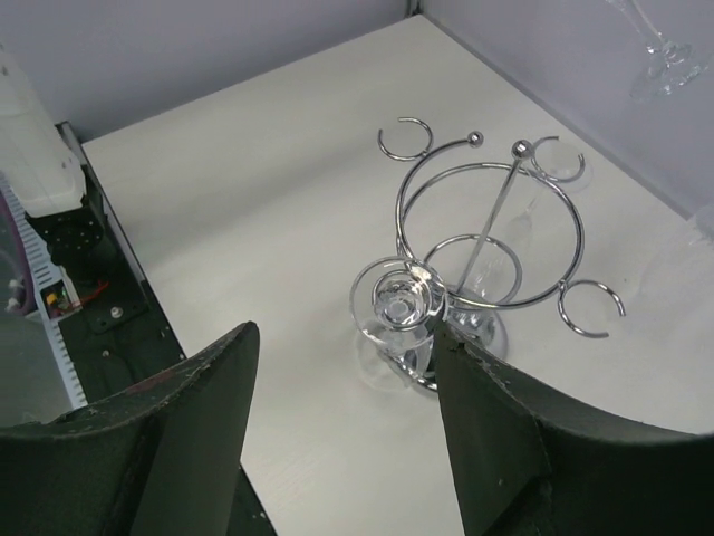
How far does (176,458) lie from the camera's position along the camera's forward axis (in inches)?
3.10

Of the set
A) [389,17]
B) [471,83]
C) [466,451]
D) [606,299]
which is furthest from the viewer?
[389,17]

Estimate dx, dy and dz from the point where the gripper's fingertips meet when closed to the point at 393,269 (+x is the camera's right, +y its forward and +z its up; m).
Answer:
(0.030, 0.173, 0.022)

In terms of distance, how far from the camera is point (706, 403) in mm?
510

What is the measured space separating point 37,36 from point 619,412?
91.6cm

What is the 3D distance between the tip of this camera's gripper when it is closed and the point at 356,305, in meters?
0.159

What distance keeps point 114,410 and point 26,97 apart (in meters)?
0.412

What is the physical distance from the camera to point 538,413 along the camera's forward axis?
75 millimetres

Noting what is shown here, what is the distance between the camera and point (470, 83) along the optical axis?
798 millimetres

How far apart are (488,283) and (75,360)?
1.716 ft

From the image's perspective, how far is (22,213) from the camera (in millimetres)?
622

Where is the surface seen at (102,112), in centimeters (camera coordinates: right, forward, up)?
(-43.8, 74.4, 27.4)

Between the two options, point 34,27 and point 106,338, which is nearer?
point 106,338

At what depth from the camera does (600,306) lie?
1.877 feet

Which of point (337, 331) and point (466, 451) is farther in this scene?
point (337, 331)

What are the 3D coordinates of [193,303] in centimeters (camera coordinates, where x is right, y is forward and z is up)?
(-21.0, 56.2, -4.1)

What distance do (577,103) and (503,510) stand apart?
0.817 m

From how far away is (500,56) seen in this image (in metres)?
0.825

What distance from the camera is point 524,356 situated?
535 mm

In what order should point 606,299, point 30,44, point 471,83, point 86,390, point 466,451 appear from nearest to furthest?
point 466,451
point 86,390
point 606,299
point 30,44
point 471,83

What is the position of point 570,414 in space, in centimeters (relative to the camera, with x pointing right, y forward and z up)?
(3.7, 7.5, -2.5)

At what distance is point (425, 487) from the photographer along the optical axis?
460 millimetres

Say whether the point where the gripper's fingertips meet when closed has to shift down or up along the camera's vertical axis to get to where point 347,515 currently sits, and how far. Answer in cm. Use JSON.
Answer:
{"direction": "down", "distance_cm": 23.0}

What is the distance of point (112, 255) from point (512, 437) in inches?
23.11

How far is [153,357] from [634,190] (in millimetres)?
732

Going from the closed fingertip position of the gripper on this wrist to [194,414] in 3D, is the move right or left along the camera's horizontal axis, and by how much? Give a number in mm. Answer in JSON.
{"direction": "left", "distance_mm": 29}
